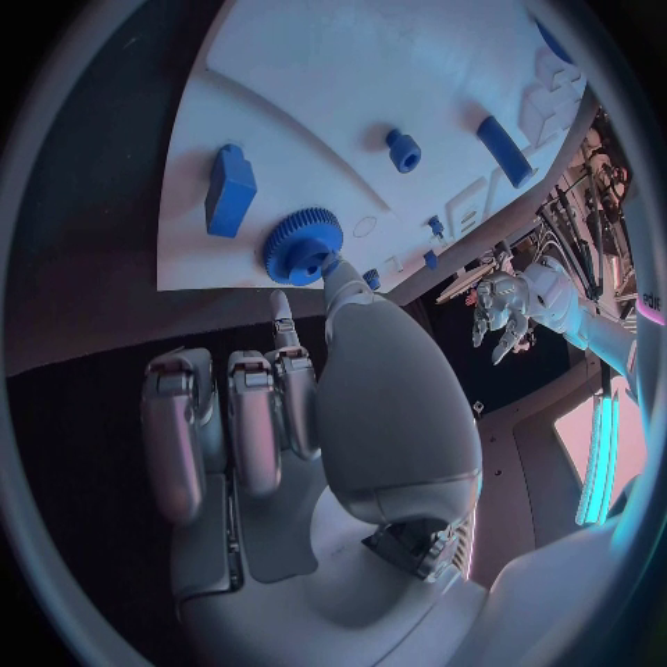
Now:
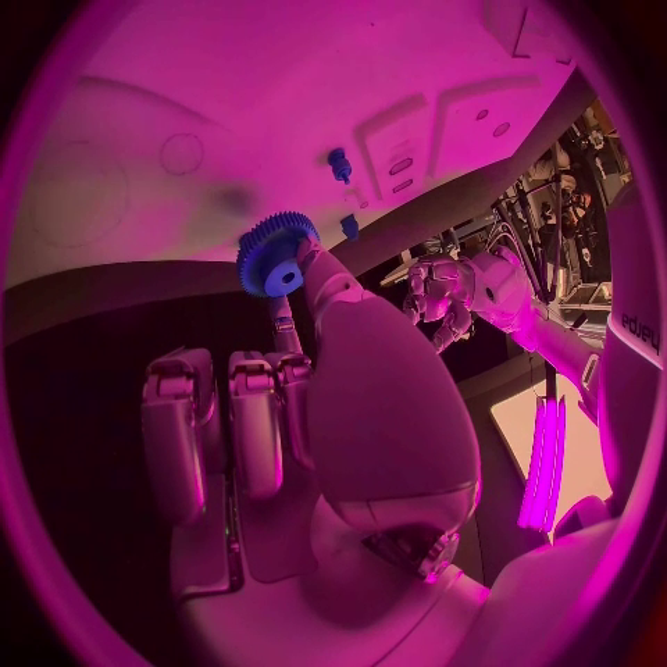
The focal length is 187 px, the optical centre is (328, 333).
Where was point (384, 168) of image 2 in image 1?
[458, 221]
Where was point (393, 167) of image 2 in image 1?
[464, 218]
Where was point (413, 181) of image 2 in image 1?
[475, 221]
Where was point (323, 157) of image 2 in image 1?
[425, 222]
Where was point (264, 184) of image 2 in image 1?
[392, 240]
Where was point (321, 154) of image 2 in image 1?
[424, 221]
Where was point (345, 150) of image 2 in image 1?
[438, 216]
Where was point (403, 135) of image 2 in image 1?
[472, 201]
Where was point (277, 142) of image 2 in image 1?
[407, 218]
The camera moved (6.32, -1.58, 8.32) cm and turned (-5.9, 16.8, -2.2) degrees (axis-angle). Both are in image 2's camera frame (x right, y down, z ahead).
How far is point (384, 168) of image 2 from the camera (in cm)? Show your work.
Same point in image 1: (458, 221)
Lens distortion: too large to triangulate
Depth ≈ 13.7 cm
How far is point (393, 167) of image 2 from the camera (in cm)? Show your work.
Same point in image 1: (464, 218)
Lens distortion: too large to triangulate
Depth ≈ 13.9 cm
